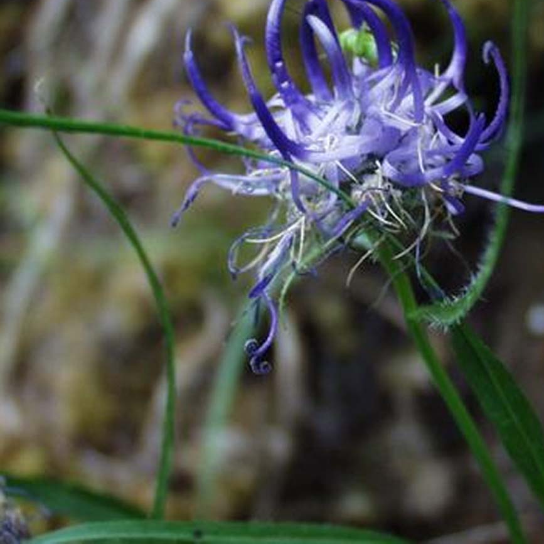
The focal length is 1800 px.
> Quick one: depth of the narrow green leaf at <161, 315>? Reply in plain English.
The camera depth at the narrow green leaf at <161, 315> is 0.148 m.
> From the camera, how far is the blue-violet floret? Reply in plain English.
Measured from the camera, the blue-violet floret is 0.142 m away.
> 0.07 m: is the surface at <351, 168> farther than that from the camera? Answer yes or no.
yes
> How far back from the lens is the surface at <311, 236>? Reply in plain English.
The camera depth at the surface at <311, 236> is 0.145 m.
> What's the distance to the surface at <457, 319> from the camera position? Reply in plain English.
The camera is separated from the surface at <457, 319> by 0.136 m.
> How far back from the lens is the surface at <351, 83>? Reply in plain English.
In this image, the depth of the surface at <351, 83> is roughly 0.144 m.
